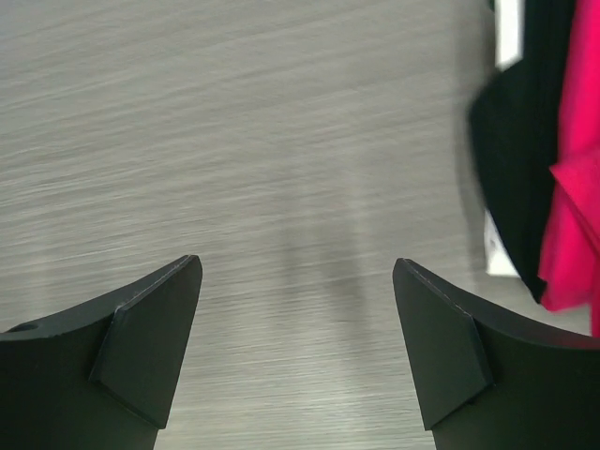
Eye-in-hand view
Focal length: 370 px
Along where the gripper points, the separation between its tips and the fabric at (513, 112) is eleven centimetres.
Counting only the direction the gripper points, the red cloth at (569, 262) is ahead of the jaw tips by two centimetres.
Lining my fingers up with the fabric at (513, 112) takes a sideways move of thirteen centimetres right.
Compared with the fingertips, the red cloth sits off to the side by fourteen centimetres right.
